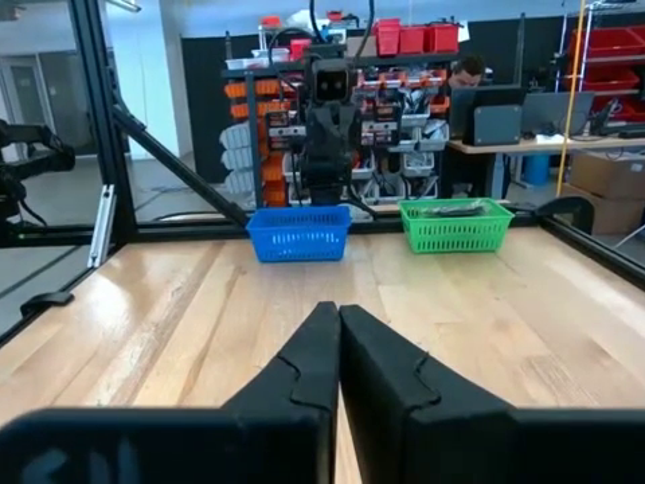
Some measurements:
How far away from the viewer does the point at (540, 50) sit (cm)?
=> 407.4 cm
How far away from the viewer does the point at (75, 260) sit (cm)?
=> 68.5 cm
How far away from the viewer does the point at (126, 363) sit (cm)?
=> 41.2 cm
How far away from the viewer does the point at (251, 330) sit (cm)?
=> 46.6 cm
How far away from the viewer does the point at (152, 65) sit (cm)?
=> 380.2 cm
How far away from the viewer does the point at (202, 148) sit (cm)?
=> 371.3 cm
